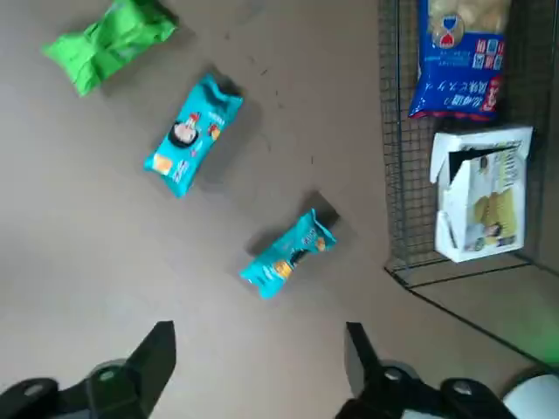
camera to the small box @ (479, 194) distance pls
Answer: Its depth is about 39.1 centimeters.
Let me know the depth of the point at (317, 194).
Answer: The depth is 43.3 centimeters.
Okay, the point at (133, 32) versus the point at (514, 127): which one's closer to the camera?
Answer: The point at (133, 32).
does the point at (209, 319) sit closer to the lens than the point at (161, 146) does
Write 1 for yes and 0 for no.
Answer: 0
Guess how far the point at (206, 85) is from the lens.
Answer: The point at (206, 85) sits about 36.6 centimeters away.
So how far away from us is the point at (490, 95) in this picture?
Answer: The point at (490, 95) sits about 38.0 centimeters away.
